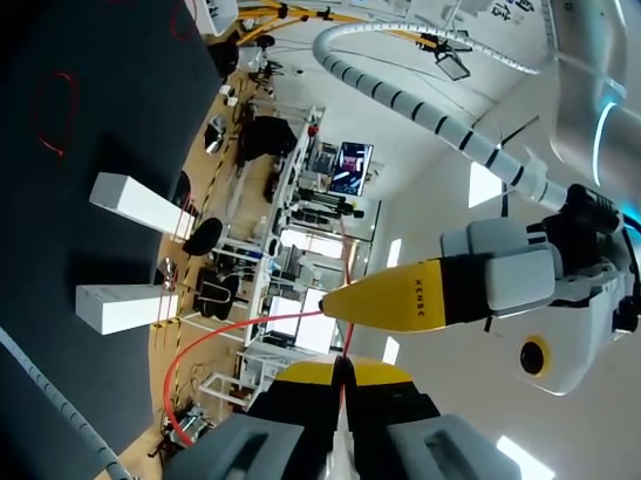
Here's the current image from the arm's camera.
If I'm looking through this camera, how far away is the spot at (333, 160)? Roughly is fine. The spot at (333, 160) sits about 2.6 m away.
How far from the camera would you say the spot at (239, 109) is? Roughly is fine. Somewhere near 2.2 m.
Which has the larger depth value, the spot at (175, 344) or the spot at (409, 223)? My answer is the spot at (409, 223).
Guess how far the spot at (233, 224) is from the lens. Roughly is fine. I'd estimate 3.2 m.
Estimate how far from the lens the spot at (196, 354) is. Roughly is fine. The depth is 2.4 m.
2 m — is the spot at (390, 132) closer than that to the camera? No.
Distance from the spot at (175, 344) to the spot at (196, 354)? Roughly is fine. I'd say 0.6 m.
